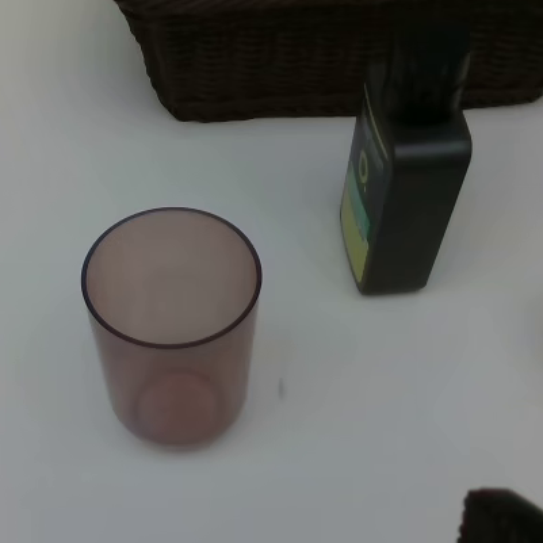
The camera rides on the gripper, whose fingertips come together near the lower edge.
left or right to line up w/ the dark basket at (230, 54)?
It's right for the dark basket at (230, 54).
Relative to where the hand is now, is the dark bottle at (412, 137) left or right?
Confirmed: right.
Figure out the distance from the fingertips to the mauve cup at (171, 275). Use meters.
The mauve cup at (171, 275) is 0.243 m away.
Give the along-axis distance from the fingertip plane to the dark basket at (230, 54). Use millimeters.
Approximately 391 mm.
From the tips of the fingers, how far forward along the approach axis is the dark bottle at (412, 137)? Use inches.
Looks like 10.1 in.
